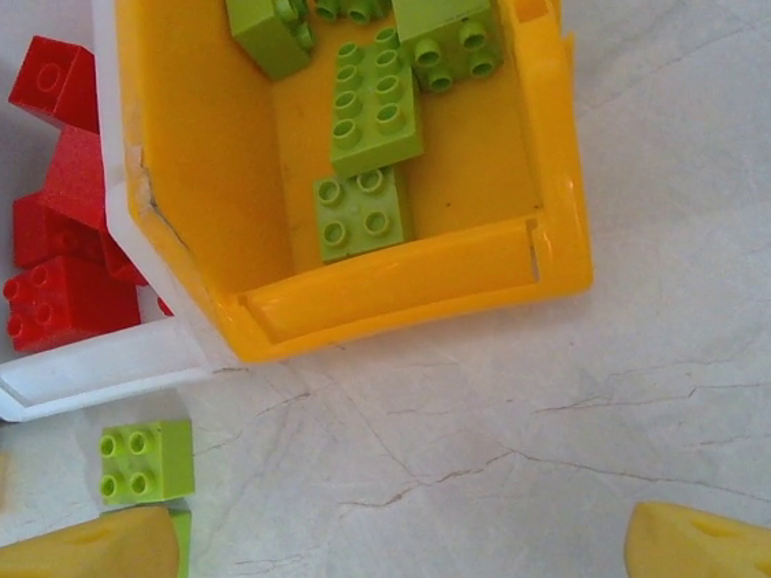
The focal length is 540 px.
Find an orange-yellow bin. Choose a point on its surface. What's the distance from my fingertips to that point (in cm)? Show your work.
Where the fingertips would meet: pixel (399, 533), depth ≈ 9.3 cm
Orange-yellow bin: pixel (230, 156), depth ≈ 19.1 cm
Forward = object depth - fingertip depth = 19.1 - 9.3 = 9.8 cm
Right of the fingertips ≈ -5.9 cm
Down from the fingertips ≈ -9.7 cm
Distance = √(forward² + right² + down²) = √(9.8² + (-5.9)² + (-9.7)²) = 15.0 cm
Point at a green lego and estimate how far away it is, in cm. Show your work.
Location: (270, 28)
Opposite edges: (234, 39), (314, 39)
Size in pixels = 314 - 234 = 80 px
Physical size ≈ 3.3 cm
Depth = focal length · physical size / size in pixels = 540 · 3.3 / 80 = 22.3 cm
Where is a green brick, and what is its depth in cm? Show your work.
Location: (145, 458)
Opposite edges: (101, 465), (192, 460)
Size in pixels = √((192 - 101)² + (465 - 460)²) = 91 px
Physical size ≈ 3.7 cm
Depth = focal length · physical size / size in pixels = 540 · 3.7 / 91 = 22.0 cm
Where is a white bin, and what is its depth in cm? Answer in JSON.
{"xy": [6, 147], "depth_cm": 24.3}
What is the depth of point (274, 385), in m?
0.222
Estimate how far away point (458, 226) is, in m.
0.199
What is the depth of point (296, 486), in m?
0.213
